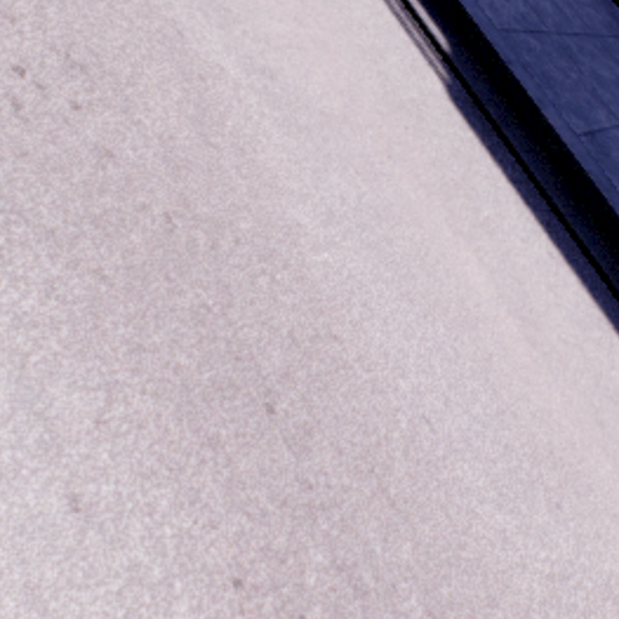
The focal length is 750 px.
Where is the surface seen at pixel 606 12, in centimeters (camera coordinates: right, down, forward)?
(392, -392, 913)

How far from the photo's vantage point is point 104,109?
12.4ft

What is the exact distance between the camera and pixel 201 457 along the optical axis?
3.15 m

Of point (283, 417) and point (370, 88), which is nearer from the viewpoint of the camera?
point (283, 417)

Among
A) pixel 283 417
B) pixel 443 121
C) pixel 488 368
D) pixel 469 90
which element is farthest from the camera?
pixel 469 90

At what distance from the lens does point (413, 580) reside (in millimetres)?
3421

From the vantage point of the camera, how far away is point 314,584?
315 centimetres

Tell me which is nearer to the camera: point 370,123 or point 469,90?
point 370,123

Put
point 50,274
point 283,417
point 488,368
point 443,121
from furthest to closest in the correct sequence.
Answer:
point 443,121
point 488,368
point 283,417
point 50,274

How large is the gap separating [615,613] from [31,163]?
144 inches

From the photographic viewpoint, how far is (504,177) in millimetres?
5775

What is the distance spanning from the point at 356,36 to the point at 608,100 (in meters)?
3.32

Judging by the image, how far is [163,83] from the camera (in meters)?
4.11

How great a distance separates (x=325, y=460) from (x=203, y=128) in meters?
1.89

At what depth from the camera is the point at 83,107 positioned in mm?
3710

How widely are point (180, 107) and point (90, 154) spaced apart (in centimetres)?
69

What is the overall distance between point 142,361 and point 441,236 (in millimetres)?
2356

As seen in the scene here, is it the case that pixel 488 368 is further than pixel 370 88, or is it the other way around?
pixel 370 88

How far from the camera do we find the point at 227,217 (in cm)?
388

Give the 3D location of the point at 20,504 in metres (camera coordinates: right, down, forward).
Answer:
(-0.93, 0.62, 2.72)

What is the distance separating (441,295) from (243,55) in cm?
194

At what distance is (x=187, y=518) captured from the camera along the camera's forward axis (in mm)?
3002

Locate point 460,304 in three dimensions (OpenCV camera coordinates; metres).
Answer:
(0.95, -0.05, 4.60)
